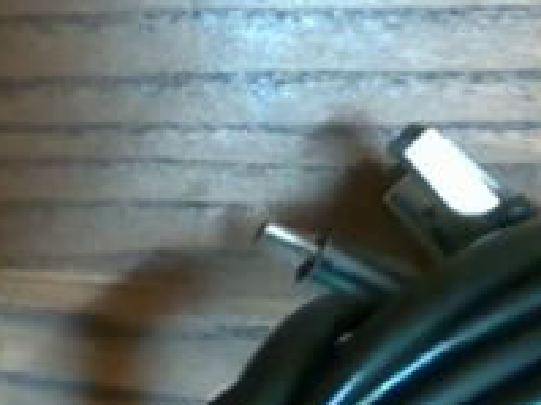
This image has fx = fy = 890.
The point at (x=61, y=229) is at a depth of 118 mm.
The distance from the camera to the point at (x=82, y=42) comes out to 114 mm.
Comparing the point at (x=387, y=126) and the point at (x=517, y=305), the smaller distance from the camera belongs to the point at (x=517, y=305).
